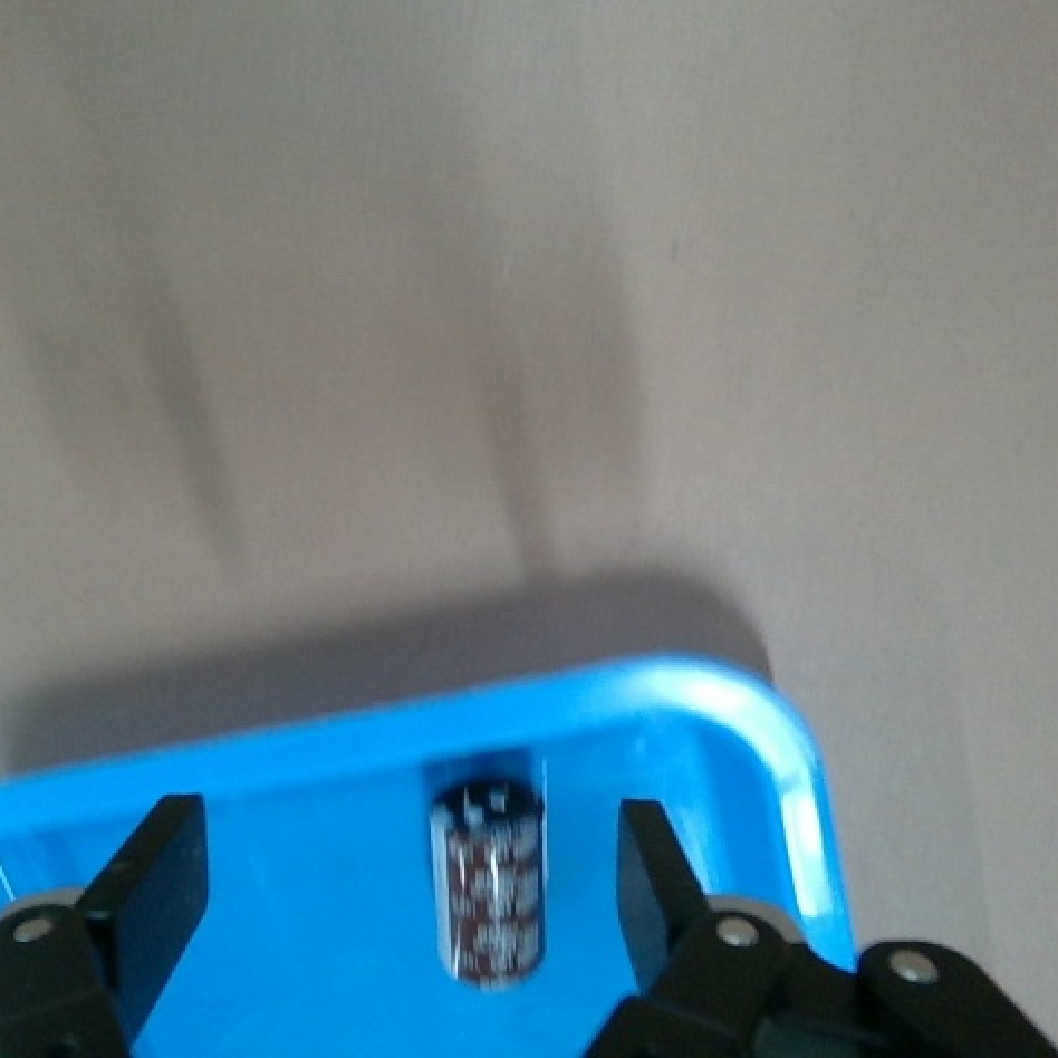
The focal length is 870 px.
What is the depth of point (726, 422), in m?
0.21
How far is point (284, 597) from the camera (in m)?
0.24
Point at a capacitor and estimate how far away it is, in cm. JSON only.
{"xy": [492, 871], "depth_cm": 21.5}
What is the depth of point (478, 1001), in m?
0.26
